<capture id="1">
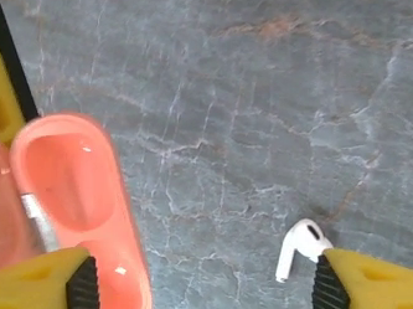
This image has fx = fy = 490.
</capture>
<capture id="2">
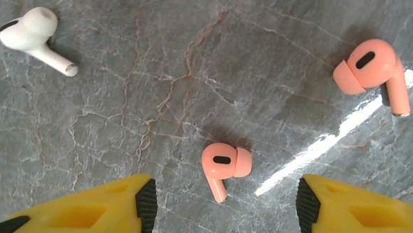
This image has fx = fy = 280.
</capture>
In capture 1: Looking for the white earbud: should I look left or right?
right

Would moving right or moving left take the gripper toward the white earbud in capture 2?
left

